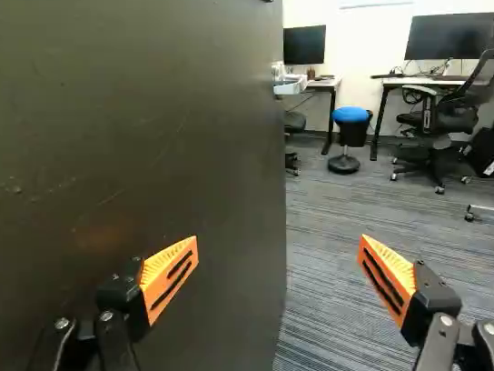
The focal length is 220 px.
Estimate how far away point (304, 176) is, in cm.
213.8
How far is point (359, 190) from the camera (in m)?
1.885
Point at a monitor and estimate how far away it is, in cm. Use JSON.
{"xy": [303, 41], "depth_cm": 233.4}
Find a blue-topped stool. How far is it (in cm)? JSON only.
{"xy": [351, 119], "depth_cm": 181.6}
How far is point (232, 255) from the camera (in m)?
0.341
